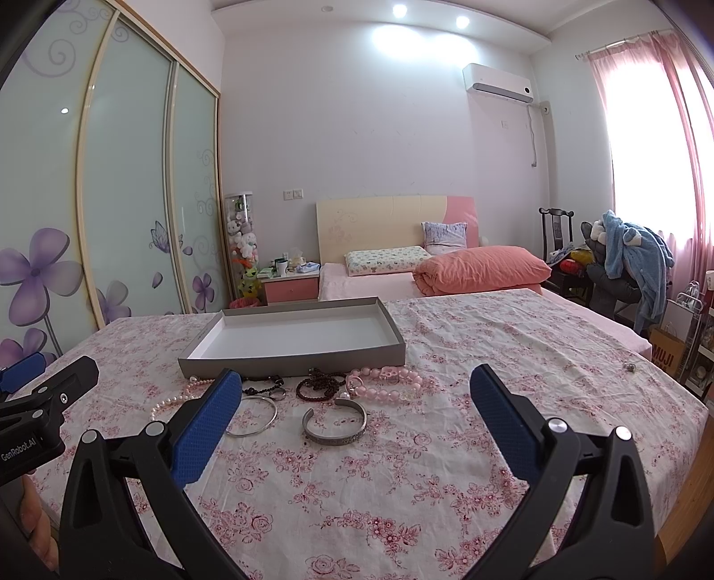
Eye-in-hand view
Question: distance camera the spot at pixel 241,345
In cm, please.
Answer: It's about 44.0 cm away.

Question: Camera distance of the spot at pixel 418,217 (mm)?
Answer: It's about 2390 mm away.

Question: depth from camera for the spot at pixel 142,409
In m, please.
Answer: That's 0.258 m.

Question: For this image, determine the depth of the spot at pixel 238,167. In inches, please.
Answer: Its depth is about 86.0 in.

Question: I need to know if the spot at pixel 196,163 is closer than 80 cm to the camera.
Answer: No.

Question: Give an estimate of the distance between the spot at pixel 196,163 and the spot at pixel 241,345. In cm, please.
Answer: roughly 199.8 cm

